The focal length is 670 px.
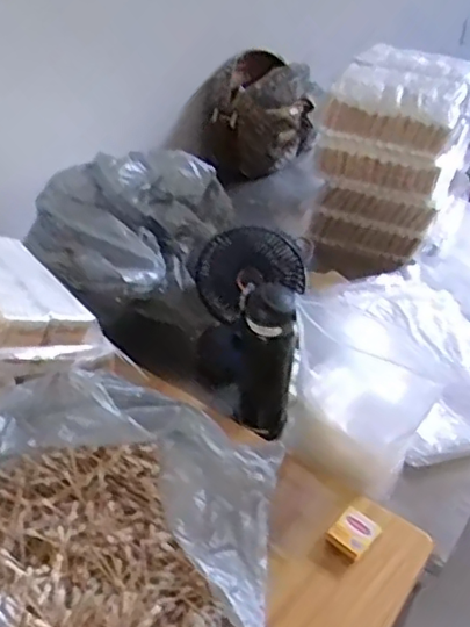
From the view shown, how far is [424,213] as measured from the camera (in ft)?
3.64

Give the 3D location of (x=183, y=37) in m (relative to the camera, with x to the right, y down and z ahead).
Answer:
(-0.116, -0.629, 1.532)

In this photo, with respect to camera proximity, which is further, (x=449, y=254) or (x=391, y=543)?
(x=449, y=254)

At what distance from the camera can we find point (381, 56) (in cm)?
117.3

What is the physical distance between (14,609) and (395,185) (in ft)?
2.71

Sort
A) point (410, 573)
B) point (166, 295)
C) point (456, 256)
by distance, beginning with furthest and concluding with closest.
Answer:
point (456, 256), point (166, 295), point (410, 573)

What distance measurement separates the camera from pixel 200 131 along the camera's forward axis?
1490mm

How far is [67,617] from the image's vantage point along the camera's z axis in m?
0.61

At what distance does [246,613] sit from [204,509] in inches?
3.95

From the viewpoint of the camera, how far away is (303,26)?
4.647ft

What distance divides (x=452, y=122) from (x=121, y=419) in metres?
0.71

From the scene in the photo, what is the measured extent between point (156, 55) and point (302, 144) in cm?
44.2

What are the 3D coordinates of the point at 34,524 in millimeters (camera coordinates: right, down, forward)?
(-194, 204, 675)

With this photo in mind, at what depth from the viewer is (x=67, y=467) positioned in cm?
71.5

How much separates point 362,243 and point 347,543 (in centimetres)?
65.3

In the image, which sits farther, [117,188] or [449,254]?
[449,254]

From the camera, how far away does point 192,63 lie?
157.9 centimetres

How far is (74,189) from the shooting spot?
1049mm

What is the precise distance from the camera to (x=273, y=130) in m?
1.43

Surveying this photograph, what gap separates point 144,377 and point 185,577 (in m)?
0.26

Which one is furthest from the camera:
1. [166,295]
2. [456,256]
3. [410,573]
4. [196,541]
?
[456,256]

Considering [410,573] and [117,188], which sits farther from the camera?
[117,188]

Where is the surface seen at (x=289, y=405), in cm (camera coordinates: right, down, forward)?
(7.2, 12.1, 88.8)
